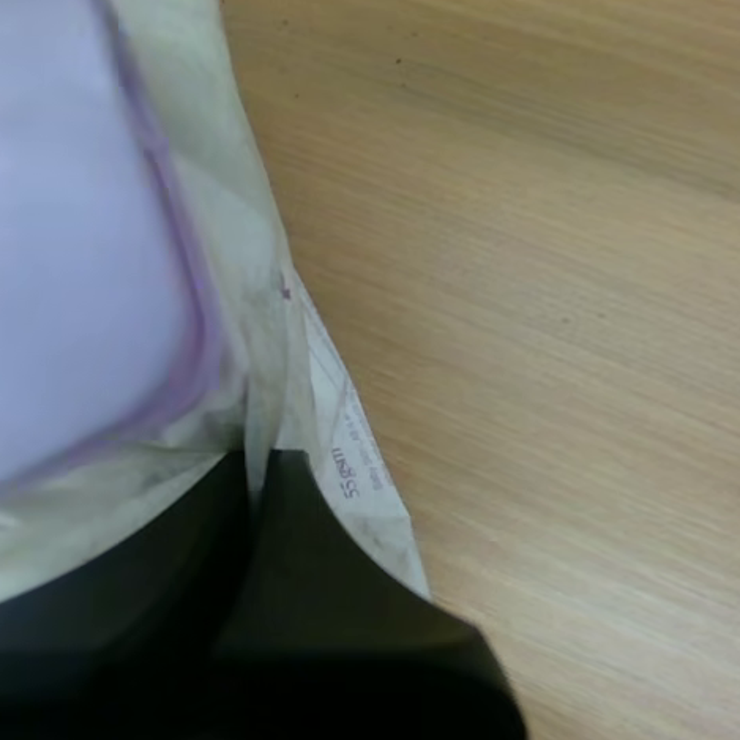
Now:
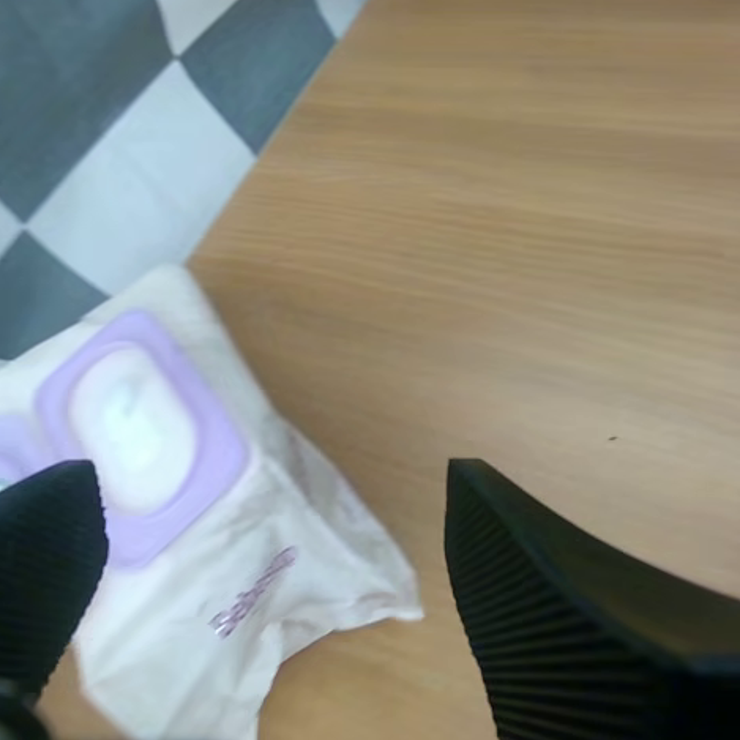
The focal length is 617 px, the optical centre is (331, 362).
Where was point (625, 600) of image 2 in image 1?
on the gripper
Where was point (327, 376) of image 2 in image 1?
[348, 138]
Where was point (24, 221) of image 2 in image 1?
out of view
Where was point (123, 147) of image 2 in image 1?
out of view
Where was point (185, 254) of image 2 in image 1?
out of view
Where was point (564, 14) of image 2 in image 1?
out of view
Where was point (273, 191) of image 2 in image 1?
out of view
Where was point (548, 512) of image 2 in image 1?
on the gripper
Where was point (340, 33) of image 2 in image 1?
out of view
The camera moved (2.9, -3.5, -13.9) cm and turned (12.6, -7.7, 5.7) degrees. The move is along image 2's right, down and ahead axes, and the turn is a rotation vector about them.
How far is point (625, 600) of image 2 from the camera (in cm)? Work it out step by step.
Same point in image 1: it moves with the camera, so can't triangulate
Estimated depth ≈ 6.2 cm
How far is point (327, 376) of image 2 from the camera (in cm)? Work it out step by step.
Same point in image 1: (348, 138)
Lens distortion: small
With the camera's turn undone = (348, 138) rotated by (-12.6, 7.7, -5.7) degrees = (414, 276)
Parallax in y = 276 - 376 = -100 px
Pixels from centre = 276 - 362 = -86 px
Depth = (focal length × move down - pixels from centre × move ahead) / parallax = (617 × (-3.5) - (-86) × (-13.9)) / (-100) = (-2159.5 - 1195.4) / (-100) = -3354.9 / (-100) = 33.5 cm
